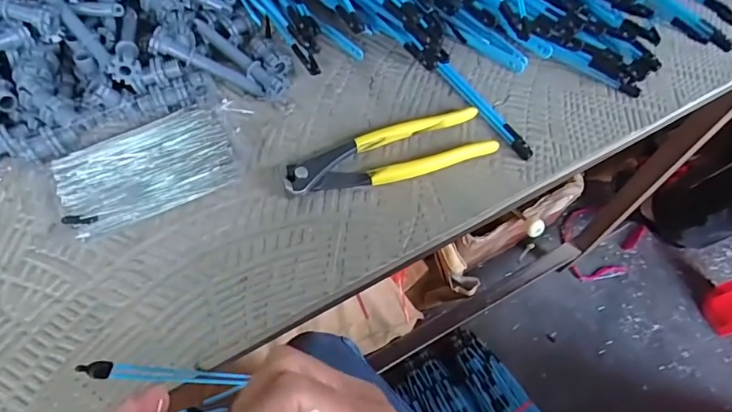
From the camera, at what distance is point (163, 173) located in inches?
14.58

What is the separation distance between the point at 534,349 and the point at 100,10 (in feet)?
3.24

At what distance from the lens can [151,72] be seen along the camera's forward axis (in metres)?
0.38

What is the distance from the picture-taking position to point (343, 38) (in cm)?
43.7

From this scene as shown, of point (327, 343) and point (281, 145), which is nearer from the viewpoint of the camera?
point (281, 145)

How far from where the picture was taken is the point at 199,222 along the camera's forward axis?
354mm

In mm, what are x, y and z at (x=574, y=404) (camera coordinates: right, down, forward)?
(435, 413, 1022)

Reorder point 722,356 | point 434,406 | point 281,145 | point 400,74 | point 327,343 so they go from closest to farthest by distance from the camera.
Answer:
point 281,145
point 400,74
point 327,343
point 434,406
point 722,356

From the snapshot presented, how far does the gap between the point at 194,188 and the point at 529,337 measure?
89.2 cm

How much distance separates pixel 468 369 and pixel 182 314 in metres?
0.72

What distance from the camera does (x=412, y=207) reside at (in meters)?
0.37

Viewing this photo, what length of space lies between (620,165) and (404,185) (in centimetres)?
103.4

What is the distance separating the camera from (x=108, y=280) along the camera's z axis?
0.33 m

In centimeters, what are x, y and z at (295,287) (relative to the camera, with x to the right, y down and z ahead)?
(-4.7, 5.5, 33.1)

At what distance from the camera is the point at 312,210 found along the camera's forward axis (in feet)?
1.19

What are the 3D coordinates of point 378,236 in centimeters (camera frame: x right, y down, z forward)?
(0.9, 2.2, 35.3)

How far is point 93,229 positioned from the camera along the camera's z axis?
0.34 m

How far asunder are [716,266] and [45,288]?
4.200ft

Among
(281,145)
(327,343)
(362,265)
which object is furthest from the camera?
(327,343)

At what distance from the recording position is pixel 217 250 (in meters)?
0.34

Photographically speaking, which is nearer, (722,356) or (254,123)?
(254,123)

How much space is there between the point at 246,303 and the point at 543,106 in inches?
11.43

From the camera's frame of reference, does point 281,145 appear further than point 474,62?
No
